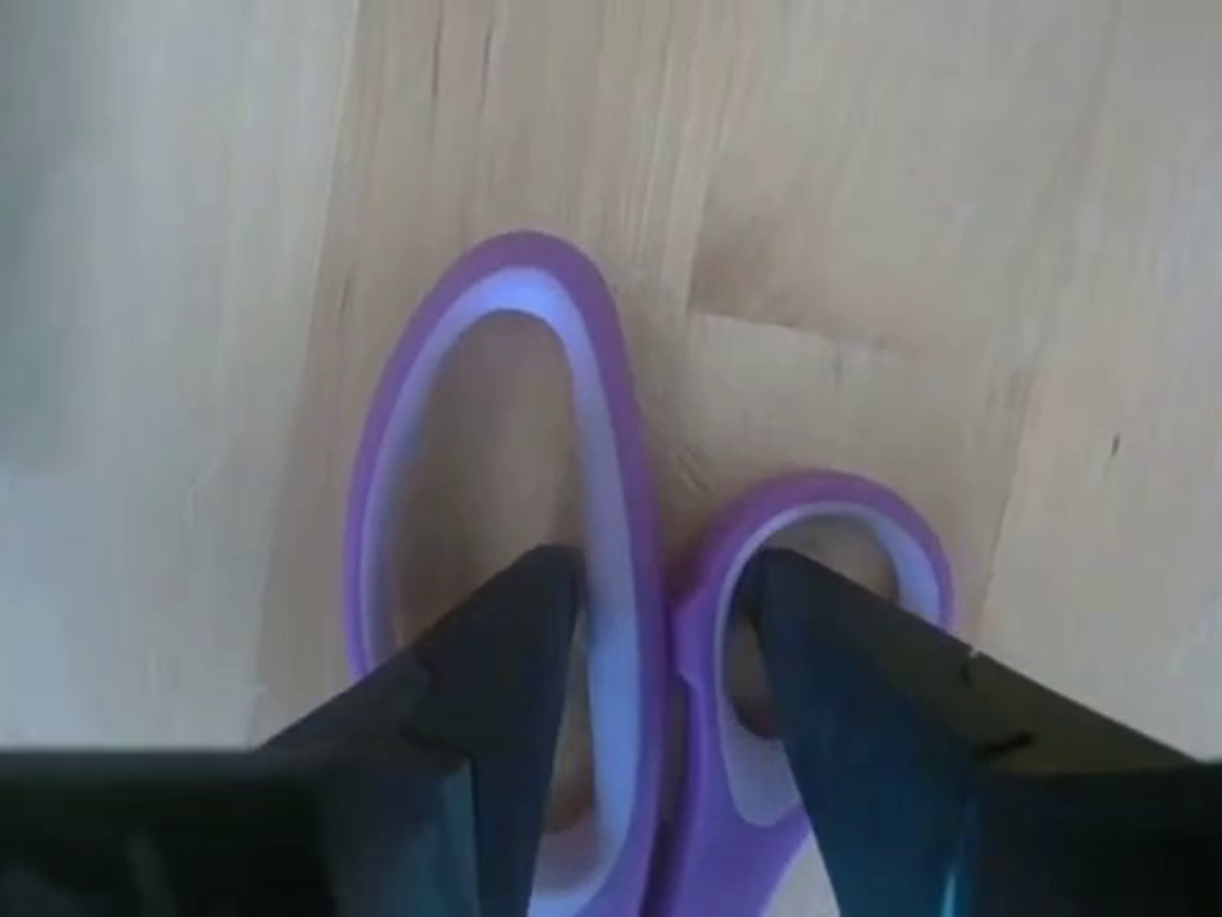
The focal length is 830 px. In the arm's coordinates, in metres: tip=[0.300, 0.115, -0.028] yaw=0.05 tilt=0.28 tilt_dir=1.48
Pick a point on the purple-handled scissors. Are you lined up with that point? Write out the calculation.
Purple-handled scissors: pixel (737, 831)
Spot straight below the gripper: (668, 599)
Error right in the image ≈ 0.008 m
Error up in the image ≈ -0.027 m
Image right, in the arm's axes = (cos(yaw), sin(yaw)) = (cos(0.05), sin(0.05)) = (0.999, 0.050)
Image up, in the arm's axes = (-sin(yaw), cos(yaw)) = (-0.050, 0.999)
Move = error right × image right + error up × image up = 0.008 × (0.999, 0.050) + (-0.027) × (-0.050, 0.999) = (0.009, -0.027) m
Goal = tip + move = (0.300, 0.115) + (0.009, -0.027) = (0.309, 0.088) m
Length of the move = √(0.009² + (-0.027)²) = 0.028 m
Lined up (within 0.02 m)? 0.028 ≥ 0.02, so no
